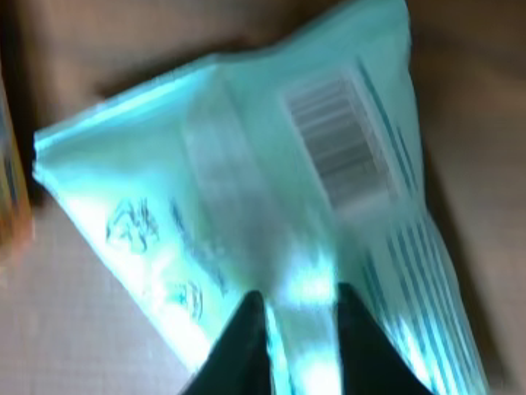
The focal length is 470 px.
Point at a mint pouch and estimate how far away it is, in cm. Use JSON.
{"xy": [235, 180], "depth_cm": 10.3}
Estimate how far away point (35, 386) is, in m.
0.144
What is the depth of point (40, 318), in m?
0.136
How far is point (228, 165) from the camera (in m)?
0.103
